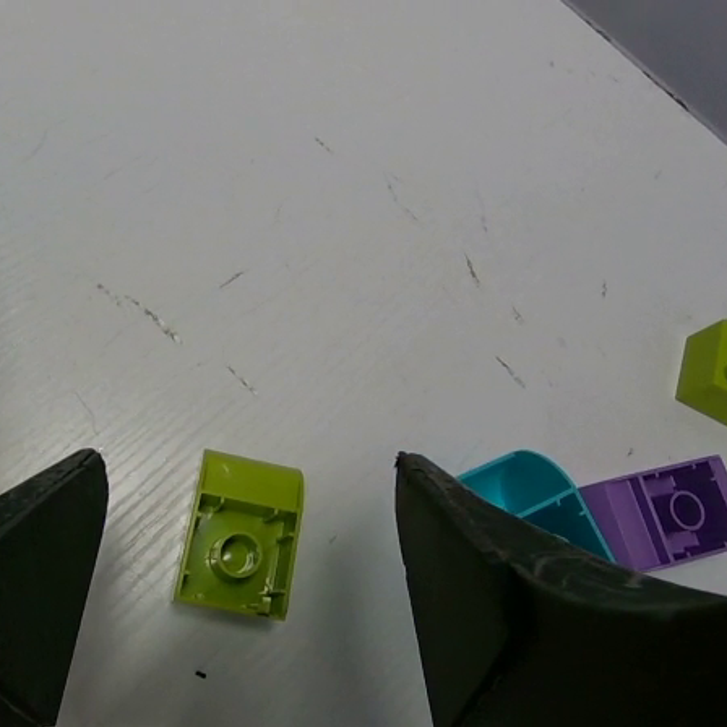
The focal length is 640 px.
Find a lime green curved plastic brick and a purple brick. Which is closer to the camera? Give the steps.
Lime green curved plastic brick: at (245, 518), depth: about 19.1 cm
Purple brick: at (671, 515), depth: about 21.2 cm
Compare the depths: 19.1 < 21.2
Closer: lime green curved plastic brick
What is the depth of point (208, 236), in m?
0.237
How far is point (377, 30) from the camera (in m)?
0.290
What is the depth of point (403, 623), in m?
0.205
